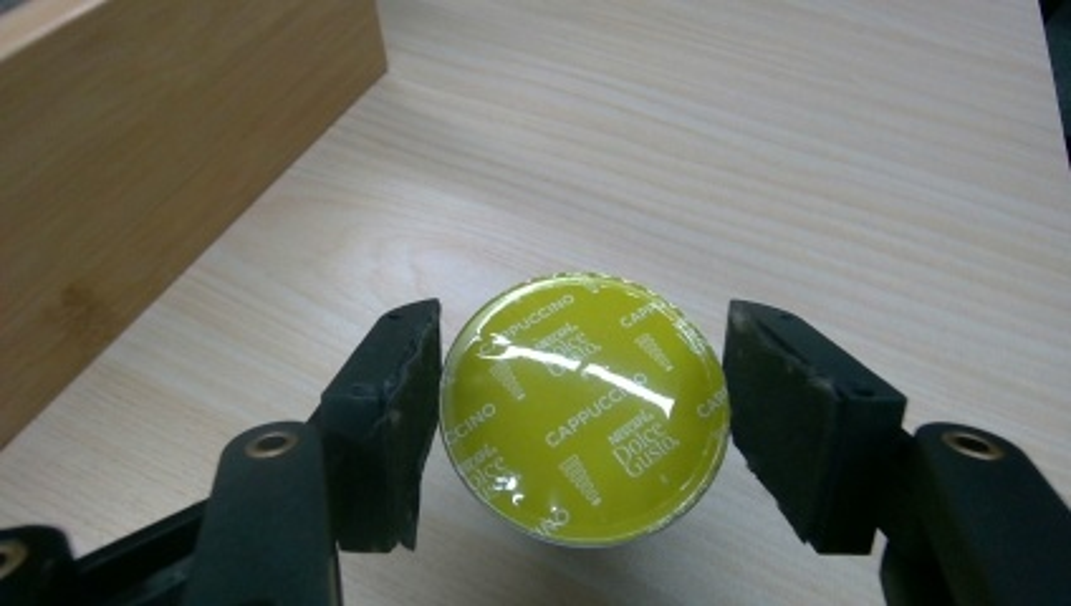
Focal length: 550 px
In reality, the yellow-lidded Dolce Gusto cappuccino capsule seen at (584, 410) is 4.4 cm wide.
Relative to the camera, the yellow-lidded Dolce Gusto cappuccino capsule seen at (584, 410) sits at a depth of 8.3 cm.
